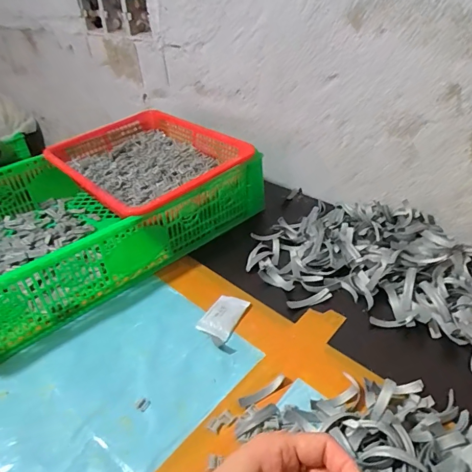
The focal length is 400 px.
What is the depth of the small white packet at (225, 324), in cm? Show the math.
Opposite edges: (249, 302), (214, 344)
Physical span: about 6.5 cm
Apparent span = sqrt((249 - 214)^2 + (344 - 302)^2) = 55 px
Distance = focal length * physical span / apparent span = 400 * 6.5 / 55 = 47.3 cm
